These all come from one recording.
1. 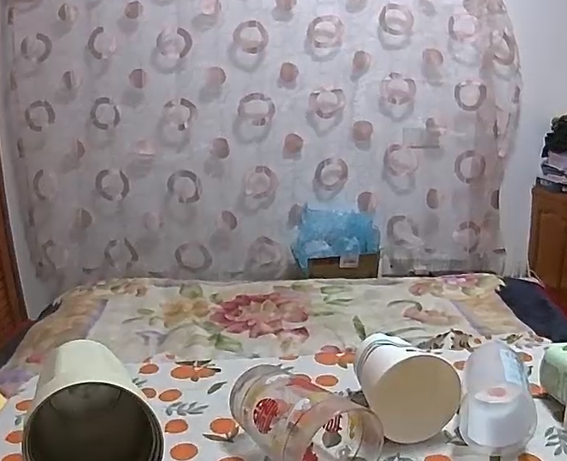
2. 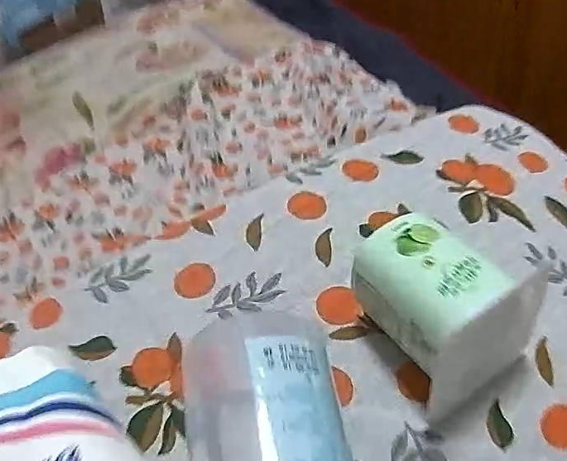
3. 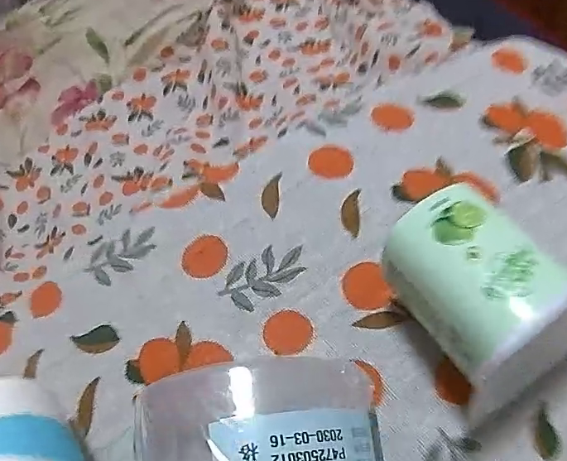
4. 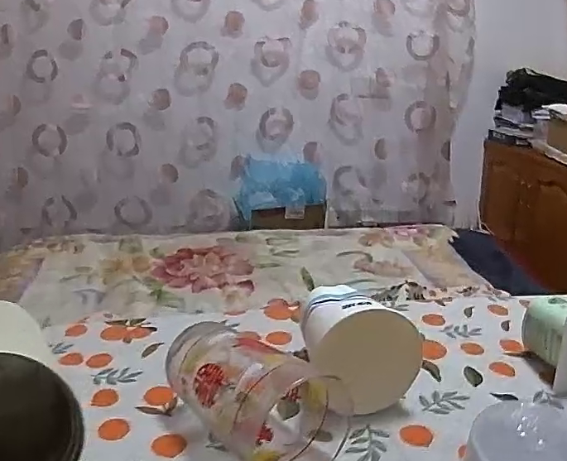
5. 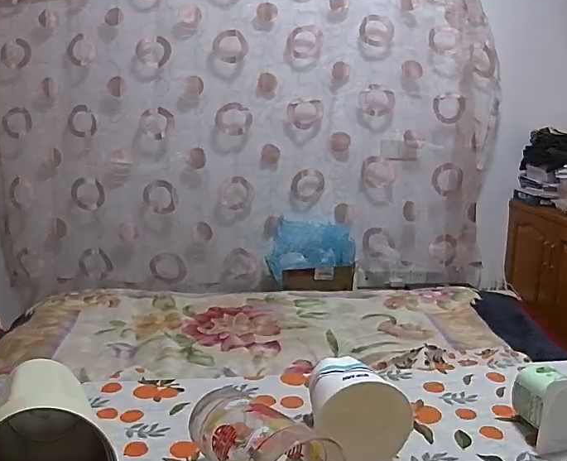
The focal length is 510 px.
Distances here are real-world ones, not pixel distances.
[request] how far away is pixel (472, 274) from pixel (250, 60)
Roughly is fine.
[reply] 1.4m
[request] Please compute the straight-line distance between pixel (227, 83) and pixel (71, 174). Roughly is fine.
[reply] 0.8m
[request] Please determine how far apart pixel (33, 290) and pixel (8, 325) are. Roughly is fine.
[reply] 0.2m
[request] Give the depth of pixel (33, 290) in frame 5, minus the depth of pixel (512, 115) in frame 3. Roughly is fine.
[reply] 1.9m
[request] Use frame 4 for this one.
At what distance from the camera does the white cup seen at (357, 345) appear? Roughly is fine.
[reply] 0.3m
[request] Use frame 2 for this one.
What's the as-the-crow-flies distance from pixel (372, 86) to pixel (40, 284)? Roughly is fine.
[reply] 0.6m
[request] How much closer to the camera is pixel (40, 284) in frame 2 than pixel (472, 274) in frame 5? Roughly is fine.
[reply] 1.7m
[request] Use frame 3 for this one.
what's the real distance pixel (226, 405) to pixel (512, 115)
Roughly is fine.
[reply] 0.2m
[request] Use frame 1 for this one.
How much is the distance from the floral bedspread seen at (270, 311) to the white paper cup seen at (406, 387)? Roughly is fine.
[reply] 1.0m
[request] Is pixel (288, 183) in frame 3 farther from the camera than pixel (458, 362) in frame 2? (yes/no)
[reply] Yes
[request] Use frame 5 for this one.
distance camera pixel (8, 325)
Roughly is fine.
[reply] 2.1m
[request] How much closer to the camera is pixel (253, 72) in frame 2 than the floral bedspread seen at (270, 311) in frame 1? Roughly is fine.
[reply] 0.5m
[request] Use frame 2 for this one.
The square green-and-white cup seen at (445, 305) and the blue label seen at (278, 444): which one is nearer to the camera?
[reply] The blue label
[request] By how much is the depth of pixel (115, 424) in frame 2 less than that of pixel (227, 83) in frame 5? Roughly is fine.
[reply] 2.0m
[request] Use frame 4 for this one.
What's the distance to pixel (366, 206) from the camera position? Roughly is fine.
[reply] 2.3m
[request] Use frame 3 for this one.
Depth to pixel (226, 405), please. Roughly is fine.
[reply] 0.1m
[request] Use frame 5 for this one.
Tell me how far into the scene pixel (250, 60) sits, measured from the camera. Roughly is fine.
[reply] 2.1m
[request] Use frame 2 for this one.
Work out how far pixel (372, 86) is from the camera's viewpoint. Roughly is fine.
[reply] 0.9m
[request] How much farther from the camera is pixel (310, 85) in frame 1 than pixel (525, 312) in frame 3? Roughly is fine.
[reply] 2.0m
